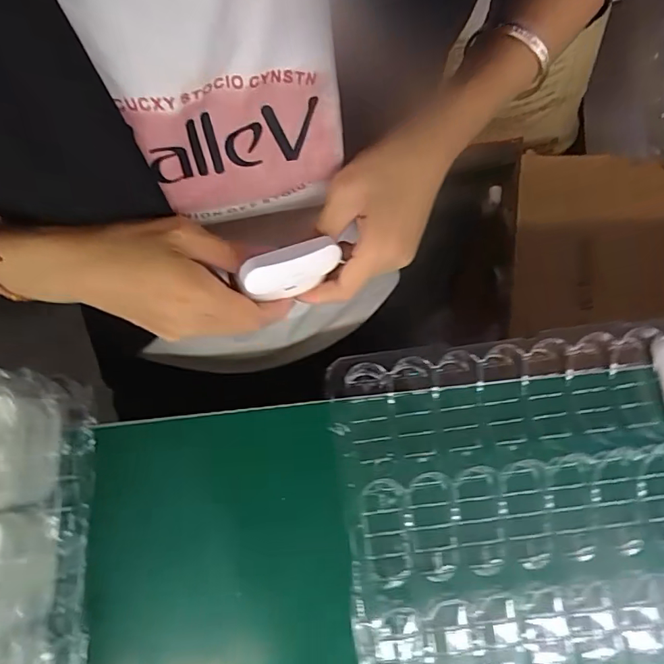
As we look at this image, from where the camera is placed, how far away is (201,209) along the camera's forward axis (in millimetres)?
311

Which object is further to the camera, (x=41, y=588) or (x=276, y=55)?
(x=41, y=588)

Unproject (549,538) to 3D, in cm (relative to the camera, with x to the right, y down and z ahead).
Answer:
(14.5, 13.8, 32.7)

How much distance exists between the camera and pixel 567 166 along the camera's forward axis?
29.06 inches

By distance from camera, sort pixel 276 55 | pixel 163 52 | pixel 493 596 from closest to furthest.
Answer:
pixel 163 52
pixel 276 55
pixel 493 596

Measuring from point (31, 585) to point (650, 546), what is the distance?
39.3 centimetres

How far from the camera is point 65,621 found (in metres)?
0.307

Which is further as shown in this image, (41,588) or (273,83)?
(41,588)

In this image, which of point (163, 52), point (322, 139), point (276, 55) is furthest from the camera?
point (322, 139)

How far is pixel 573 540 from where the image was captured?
1.072ft

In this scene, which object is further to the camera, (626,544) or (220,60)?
(626,544)

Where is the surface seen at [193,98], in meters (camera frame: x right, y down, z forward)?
(-0.069, -0.116, 0.243)

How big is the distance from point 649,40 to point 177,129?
0.767 m

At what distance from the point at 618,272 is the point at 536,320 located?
12.7 cm

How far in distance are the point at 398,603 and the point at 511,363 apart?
0.177 m

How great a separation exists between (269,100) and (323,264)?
0.102m

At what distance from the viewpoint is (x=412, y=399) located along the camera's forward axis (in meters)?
0.347

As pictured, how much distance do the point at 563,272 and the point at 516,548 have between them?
1.720 feet

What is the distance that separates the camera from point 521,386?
1.130ft

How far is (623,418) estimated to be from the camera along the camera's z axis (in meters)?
0.340

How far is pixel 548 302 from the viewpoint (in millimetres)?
744

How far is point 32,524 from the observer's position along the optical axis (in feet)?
1.000

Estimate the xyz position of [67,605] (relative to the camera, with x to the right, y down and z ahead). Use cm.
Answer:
(-16.7, 17.3, 31.0)
